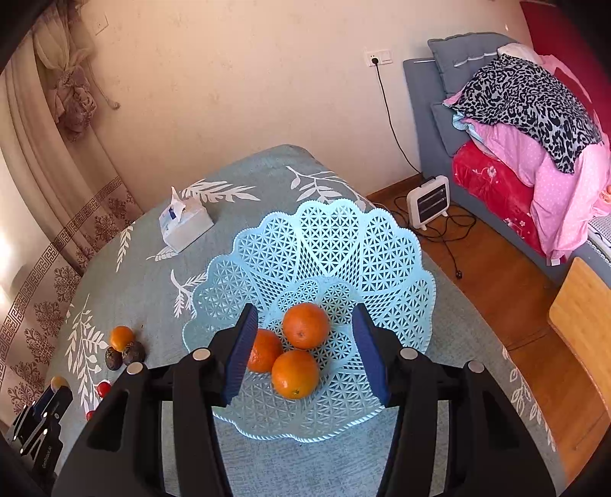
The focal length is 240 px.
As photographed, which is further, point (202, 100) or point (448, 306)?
point (202, 100)

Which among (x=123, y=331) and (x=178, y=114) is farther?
(x=178, y=114)

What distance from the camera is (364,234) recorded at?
215mm

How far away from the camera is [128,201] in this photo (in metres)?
0.96

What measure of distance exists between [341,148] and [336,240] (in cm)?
114.8

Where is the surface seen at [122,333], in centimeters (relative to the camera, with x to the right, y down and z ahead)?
(-26.1, 11.9, 25.1)

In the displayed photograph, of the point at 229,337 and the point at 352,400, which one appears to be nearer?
the point at 229,337

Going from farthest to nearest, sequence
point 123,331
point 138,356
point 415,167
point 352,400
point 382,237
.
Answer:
point 415,167, point 123,331, point 138,356, point 382,237, point 352,400

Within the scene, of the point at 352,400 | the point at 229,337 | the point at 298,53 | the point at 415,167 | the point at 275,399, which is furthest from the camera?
the point at 415,167

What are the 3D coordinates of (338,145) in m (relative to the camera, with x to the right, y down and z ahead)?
(0.197, -0.583, 1.206)

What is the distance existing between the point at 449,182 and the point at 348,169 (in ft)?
2.06

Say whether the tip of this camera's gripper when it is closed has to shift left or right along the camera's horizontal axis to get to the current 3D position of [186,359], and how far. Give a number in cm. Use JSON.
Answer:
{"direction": "left", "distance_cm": 4.3}

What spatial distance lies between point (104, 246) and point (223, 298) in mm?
608

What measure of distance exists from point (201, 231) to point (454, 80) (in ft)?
4.84

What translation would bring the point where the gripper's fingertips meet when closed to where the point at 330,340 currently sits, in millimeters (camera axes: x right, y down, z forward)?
(23, 40, 62)

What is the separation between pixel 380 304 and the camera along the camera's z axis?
0.19 meters

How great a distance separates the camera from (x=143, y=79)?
0.70m

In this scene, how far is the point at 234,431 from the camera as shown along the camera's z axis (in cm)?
15.6

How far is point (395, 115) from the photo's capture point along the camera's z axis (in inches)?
45.94

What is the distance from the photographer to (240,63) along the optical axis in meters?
0.82

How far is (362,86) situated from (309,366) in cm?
135.3

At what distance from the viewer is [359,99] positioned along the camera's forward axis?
107.3cm

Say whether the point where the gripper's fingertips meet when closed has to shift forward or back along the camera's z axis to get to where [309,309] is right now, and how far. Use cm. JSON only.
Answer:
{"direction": "forward", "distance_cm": 5.4}

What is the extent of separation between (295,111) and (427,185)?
0.77 m

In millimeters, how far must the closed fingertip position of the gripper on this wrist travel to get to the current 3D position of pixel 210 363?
67

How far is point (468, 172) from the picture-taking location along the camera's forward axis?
0.97 metres

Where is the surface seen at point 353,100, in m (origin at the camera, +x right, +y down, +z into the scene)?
(0.276, -0.816, 1.071)
